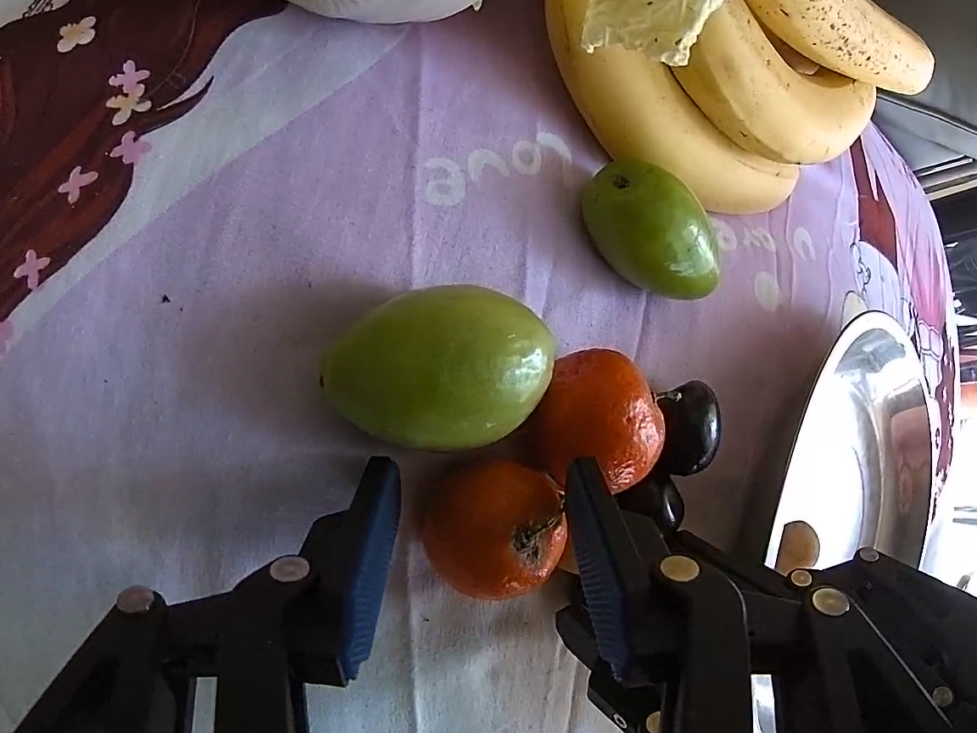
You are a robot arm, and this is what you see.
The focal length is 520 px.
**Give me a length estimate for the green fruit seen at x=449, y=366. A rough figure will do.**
Around 2 inches

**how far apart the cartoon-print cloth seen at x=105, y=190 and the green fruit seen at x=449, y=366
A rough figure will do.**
Around 4 inches

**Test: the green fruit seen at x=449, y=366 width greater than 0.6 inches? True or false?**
True

